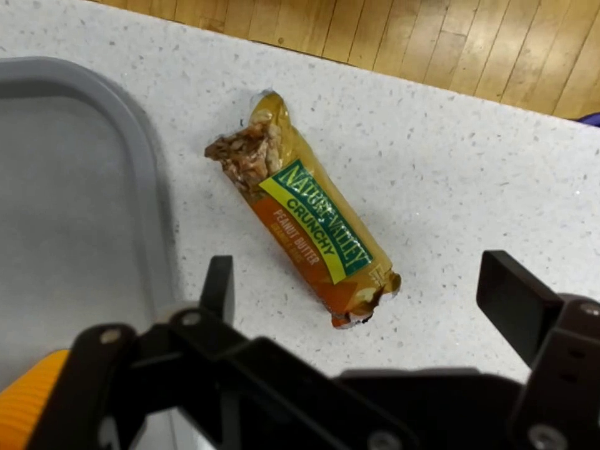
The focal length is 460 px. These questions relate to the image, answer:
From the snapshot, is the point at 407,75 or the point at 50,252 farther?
the point at 407,75

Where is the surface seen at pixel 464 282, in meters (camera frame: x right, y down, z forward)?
(0.091, 0.032, 0.261)

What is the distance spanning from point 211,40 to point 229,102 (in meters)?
0.03

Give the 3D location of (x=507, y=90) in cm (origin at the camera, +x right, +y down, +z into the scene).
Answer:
(46.0, -30.0, 104.3)

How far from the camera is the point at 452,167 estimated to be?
24.0cm

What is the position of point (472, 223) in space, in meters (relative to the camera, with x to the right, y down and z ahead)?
(0.092, -0.001, 0.249)

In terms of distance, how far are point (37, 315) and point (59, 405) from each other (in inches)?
9.48

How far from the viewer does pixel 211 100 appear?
23.6cm

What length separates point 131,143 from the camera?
228mm

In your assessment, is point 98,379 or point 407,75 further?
point 407,75

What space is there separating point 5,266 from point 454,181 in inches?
10.66

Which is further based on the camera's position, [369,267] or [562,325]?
[369,267]

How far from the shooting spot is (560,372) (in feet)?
0.29

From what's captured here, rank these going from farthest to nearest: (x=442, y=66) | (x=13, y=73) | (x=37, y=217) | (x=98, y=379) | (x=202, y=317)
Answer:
1. (x=442, y=66)
2. (x=37, y=217)
3. (x=13, y=73)
4. (x=202, y=317)
5. (x=98, y=379)

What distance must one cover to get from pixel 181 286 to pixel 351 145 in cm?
13.2

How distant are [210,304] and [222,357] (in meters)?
0.03

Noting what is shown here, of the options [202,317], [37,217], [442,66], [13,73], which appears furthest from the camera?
[442,66]

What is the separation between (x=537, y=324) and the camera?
0.13 meters

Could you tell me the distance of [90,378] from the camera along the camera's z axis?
0.09 meters

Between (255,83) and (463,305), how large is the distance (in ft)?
0.55

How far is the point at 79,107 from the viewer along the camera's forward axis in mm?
239

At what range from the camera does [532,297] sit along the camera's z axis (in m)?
0.13

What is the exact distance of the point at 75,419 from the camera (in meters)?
0.08
